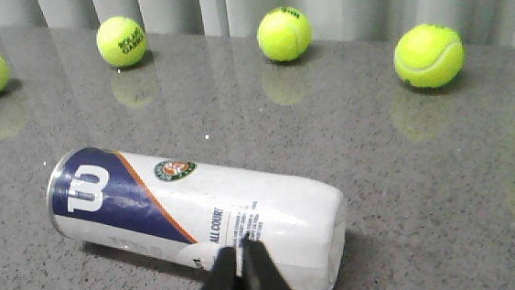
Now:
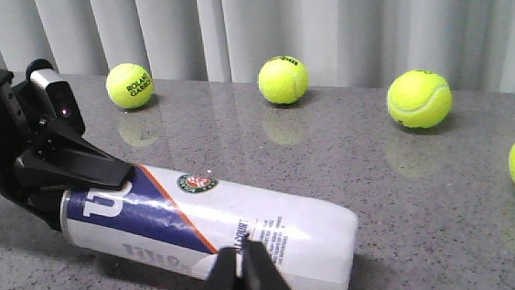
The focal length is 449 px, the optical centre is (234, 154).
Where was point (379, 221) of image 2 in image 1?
[383, 191]
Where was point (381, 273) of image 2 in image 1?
[386, 248]
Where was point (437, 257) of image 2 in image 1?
[444, 230]
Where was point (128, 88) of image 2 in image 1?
[120, 45]
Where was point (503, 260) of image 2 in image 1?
[513, 233]
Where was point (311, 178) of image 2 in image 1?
[313, 144]
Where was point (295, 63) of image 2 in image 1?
[297, 16]
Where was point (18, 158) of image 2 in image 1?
moved
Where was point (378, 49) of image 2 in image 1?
[385, 0]
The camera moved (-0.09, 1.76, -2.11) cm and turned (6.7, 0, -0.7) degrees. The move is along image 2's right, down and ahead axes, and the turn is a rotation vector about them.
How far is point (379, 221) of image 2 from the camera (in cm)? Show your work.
Same point in image 1: (383, 191)
Lens distortion: small
Without the rotation = (383, 191) rotated by (-6.7, 0, 0.7) degrees = (385, 246)
Shift in y = 246 - 221 = 25 px
Pixels from centre = 246 - 154 = 92 px
Depth = (focal length × move down - pixels from centre × move ahead) / shift = (449 × 1.76 - 92 × (-2.11)) / 25 = (790.24 - (-194.12)) / 25 = 984.36 / 25 = 39.4 cm
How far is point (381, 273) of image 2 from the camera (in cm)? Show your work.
Same point in image 1: (386, 248)
Lens distortion: small
Without the rotation = (386, 248) rotated by (-6.7, 0, 0.7) degrees = (389, 306)
Shift in y = 306 - 273 = 33 px
Pixels from centre = 306 - 154 = 152 px
Depth = (focal length × move down - pixels from centre × move ahead) / shift = (449 × 1.76 - 152 × (-2.11)) / 33 = (790.24 - (-320.72)) / 33 = 1110.96 / 33 = 33.7 cm
